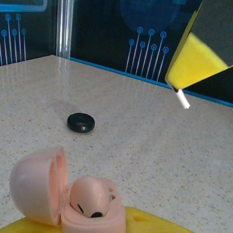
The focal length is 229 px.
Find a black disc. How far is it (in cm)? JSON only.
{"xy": [81, 122], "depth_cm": 38.9}
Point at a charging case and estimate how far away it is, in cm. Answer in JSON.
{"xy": [92, 230], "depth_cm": 6.2}
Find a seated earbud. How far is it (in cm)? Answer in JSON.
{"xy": [89, 198], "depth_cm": 6.8}
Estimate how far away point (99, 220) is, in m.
0.06
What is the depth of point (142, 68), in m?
0.73
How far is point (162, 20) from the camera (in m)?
0.64
